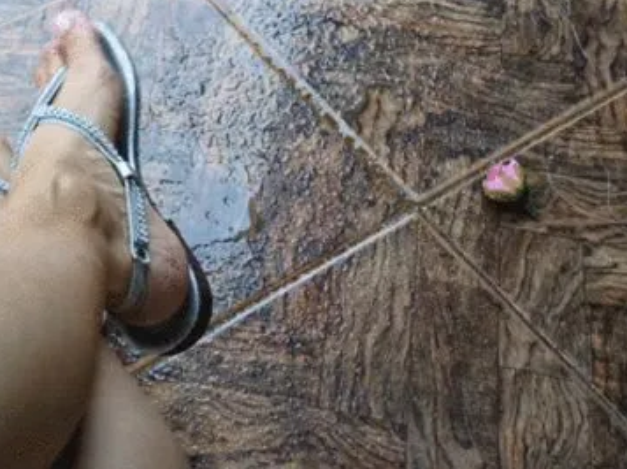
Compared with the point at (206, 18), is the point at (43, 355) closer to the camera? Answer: yes
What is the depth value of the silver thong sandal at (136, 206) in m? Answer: About 1.20 m.
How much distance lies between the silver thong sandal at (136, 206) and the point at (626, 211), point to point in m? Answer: It comes to 0.36 m.
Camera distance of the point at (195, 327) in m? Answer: Maybe 1.18 m.
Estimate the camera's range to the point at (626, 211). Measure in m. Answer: Maybe 1.25 m.
